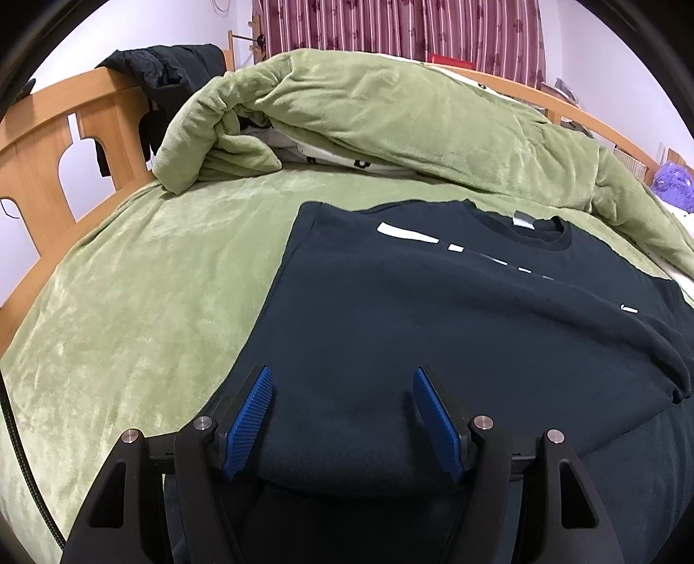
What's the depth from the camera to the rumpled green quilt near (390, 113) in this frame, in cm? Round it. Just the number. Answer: 36
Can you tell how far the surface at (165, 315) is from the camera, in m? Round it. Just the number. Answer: 0.20
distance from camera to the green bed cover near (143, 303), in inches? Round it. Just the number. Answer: 8
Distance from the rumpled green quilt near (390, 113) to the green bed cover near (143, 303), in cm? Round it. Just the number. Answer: 45
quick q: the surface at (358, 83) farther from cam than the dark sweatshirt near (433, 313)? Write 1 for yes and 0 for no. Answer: 1
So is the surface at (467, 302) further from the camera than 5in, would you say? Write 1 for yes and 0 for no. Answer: 1
